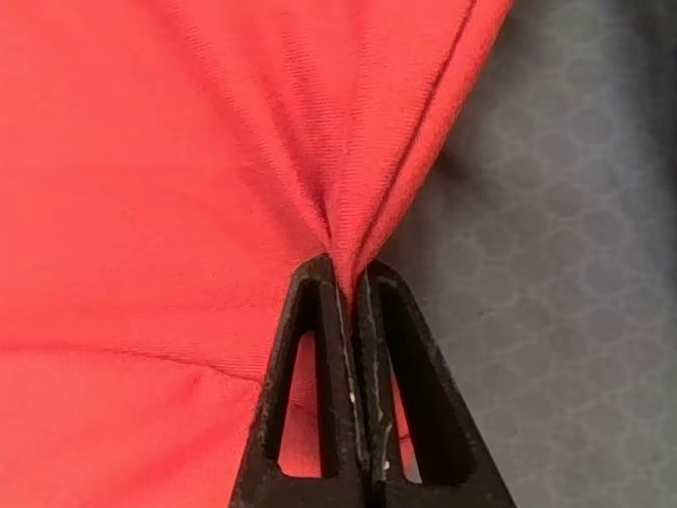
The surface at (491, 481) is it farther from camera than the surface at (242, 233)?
No

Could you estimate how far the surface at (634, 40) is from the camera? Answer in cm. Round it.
12 cm

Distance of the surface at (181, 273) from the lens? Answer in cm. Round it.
12 cm

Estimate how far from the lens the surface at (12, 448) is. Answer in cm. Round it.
13 cm

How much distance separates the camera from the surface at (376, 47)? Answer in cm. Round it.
11 cm

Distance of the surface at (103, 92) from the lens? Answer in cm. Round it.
12 cm

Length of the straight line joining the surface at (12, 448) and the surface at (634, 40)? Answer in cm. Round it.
14 cm

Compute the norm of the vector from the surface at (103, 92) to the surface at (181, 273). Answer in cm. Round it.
3 cm

